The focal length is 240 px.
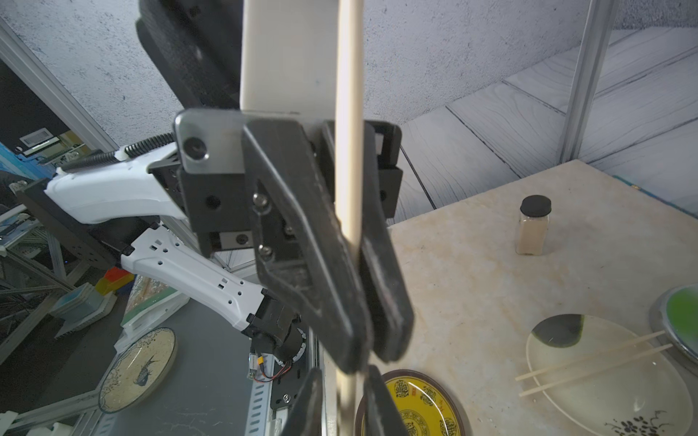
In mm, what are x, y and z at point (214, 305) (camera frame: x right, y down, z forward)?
(-194, 103, 365)

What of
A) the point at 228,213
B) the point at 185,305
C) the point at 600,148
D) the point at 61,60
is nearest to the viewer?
the point at 228,213

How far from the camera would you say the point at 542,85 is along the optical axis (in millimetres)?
533

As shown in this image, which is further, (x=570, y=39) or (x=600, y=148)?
(x=600, y=148)

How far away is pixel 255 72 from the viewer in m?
0.098

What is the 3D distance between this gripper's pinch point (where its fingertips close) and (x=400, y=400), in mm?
348

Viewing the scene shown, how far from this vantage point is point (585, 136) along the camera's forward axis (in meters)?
0.580

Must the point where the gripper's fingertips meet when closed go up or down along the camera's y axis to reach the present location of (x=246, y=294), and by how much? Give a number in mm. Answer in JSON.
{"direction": "down", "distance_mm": 42}

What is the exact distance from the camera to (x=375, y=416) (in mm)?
71

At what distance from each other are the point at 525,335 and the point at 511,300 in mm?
60

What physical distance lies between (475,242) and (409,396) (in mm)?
320

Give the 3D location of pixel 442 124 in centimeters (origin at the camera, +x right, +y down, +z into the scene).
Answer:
(22.4, -23.0, 56.0)

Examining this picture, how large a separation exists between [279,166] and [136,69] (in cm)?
58.6

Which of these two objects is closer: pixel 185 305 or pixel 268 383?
pixel 268 383

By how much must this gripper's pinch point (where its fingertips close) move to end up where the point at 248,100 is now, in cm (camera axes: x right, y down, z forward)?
(-4.1, -10.1, 0.6)

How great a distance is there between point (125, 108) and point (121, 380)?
1.827ft

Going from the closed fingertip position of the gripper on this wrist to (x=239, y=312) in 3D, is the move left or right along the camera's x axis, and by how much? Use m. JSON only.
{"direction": "left", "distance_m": 0.161}

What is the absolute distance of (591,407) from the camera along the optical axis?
304mm

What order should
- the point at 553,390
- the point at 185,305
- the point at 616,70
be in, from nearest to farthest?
the point at 553,390 → the point at 616,70 → the point at 185,305

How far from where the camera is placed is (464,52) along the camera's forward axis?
488 mm

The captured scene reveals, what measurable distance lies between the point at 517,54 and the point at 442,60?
154 millimetres

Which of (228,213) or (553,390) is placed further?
(553,390)

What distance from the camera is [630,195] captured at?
1.599 feet

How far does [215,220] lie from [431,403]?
39.2cm

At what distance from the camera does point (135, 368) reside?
575 millimetres

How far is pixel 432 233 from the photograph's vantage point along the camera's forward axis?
0.587 metres

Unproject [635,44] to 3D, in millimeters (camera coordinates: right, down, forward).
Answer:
(534, -322, 450)
